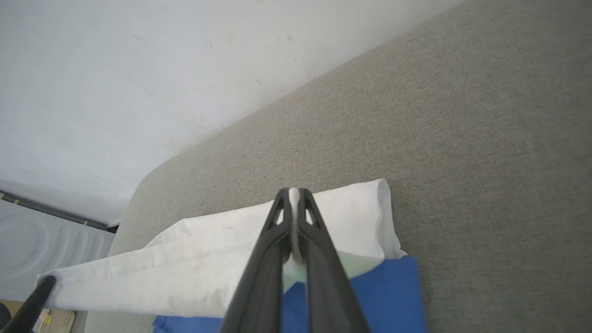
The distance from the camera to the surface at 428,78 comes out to 256 mm.
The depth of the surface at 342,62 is 513 mm.
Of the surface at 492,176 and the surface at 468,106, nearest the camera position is the surface at 492,176.
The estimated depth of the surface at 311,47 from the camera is 491 mm.
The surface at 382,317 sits 161 mm from the camera.
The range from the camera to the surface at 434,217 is 177 mm.
